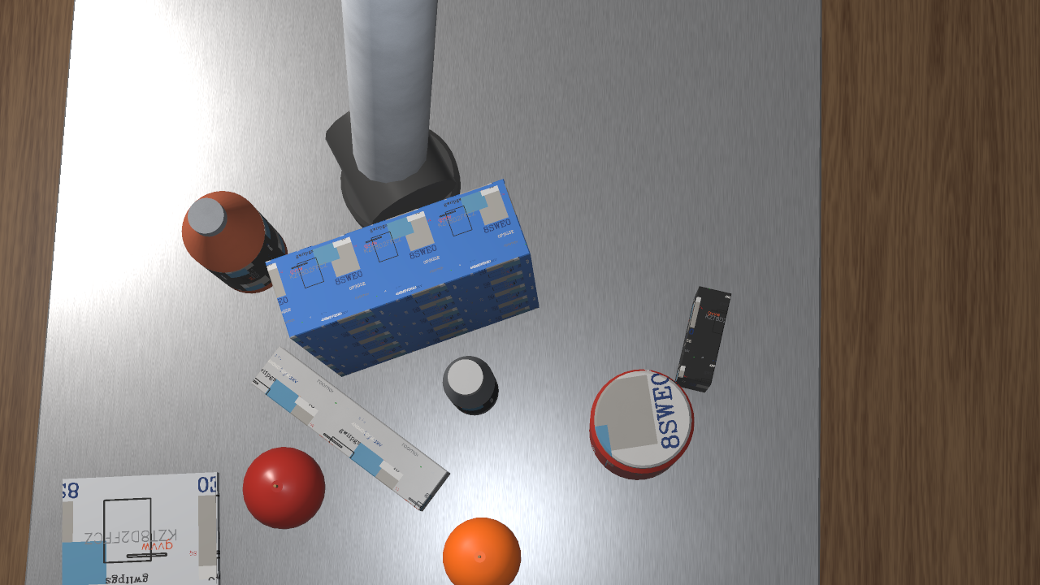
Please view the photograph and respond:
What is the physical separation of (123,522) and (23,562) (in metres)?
0.854

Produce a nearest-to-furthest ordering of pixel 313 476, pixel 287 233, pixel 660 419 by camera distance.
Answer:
pixel 660 419, pixel 313 476, pixel 287 233

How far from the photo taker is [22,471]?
2225 millimetres

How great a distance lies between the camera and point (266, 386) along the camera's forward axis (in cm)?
142.7

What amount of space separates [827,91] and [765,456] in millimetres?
970

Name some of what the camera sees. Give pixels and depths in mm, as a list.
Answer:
- bottle (232, 240): 1331 mm

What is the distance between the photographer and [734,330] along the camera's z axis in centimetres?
145.5

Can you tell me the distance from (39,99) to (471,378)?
1233 millimetres

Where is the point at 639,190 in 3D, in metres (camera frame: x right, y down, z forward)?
(0.112, -0.096, 1.480)

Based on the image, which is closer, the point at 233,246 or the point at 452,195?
the point at 233,246

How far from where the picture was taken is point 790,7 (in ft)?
4.934

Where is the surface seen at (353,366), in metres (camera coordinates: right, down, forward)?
(-0.151, 0.067, 1.427)

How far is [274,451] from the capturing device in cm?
140.2

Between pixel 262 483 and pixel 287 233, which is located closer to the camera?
pixel 262 483

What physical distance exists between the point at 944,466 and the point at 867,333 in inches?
8.30

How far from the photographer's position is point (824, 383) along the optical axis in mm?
2203

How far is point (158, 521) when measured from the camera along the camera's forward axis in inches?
56.50

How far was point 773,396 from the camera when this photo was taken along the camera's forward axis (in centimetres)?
144.3
